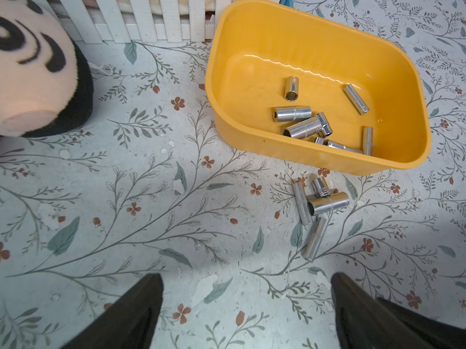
Input: how far to the storage box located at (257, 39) from the fingertips
Answer in inches.
Output: 10.6 inches
